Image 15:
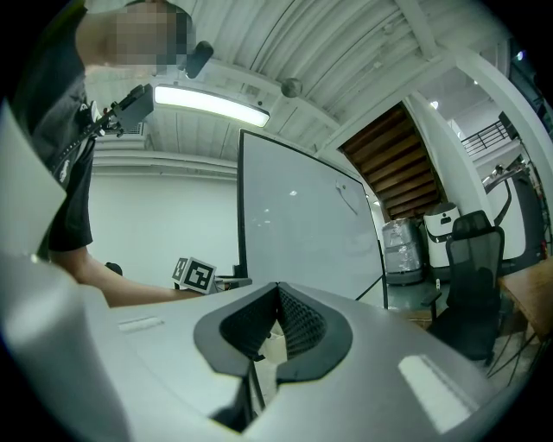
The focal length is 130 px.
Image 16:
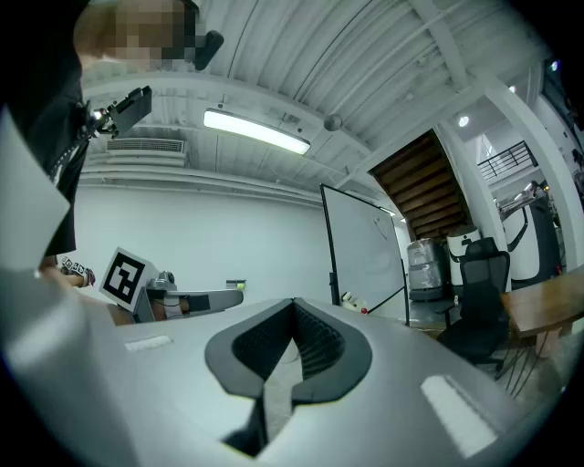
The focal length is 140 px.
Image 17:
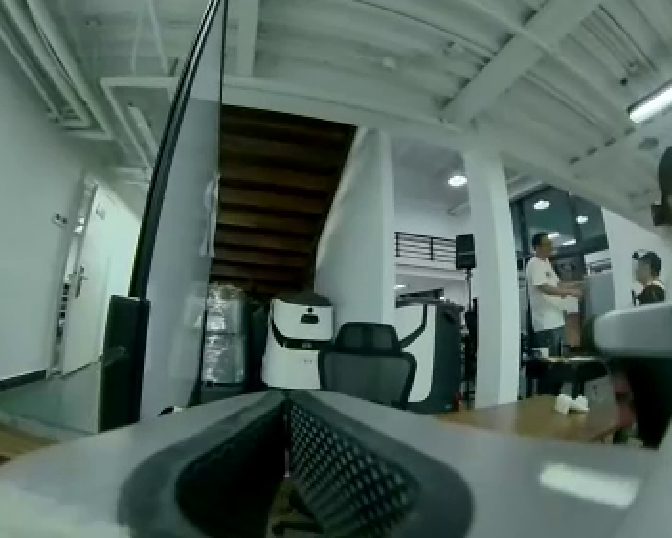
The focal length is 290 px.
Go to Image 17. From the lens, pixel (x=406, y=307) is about 234 centimeters away.
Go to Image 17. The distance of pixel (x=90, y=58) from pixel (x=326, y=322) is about 287 centimeters.
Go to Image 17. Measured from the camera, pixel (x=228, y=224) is 284 centimeters away.
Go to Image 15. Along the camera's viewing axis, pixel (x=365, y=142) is 172 centimeters out.
